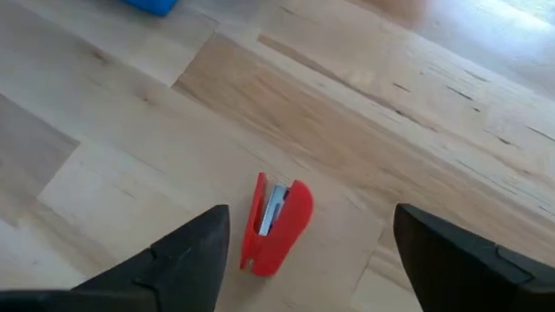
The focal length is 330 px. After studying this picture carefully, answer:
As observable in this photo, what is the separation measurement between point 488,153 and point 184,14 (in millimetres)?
166

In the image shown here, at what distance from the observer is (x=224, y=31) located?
0.556 feet

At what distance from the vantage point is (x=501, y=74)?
0.527 ft

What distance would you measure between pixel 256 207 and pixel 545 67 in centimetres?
16.2

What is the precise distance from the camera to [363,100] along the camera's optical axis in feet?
0.514

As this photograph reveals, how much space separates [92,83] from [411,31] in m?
0.163

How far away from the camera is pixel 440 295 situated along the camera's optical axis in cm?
7.9

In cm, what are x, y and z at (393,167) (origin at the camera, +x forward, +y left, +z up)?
(14.6, -5.3, -0.5)

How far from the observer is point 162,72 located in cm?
16.2

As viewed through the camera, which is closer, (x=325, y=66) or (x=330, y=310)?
(x=330, y=310)

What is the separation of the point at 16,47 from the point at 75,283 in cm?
12.3

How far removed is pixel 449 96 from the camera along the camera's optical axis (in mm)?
157

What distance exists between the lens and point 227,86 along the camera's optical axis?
0.160 m

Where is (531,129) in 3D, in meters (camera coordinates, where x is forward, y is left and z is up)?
(0.151, -0.121, 0.013)

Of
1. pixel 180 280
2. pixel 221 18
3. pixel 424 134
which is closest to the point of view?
pixel 180 280

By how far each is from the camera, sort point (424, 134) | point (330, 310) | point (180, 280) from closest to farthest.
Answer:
point (180, 280) < point (330, 310) < point (424, 134)

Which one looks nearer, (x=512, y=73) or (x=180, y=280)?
(x=180, y=280)

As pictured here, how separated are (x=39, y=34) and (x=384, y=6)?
0.181 metres

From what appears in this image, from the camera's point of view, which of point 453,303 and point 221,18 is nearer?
point 453,303

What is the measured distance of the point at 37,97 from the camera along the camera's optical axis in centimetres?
15.9

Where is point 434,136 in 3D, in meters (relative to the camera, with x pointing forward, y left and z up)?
(0.151, -0.073, 0.009)

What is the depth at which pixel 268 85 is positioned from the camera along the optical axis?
0.524 ft

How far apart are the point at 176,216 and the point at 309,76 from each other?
9.1 centimetres
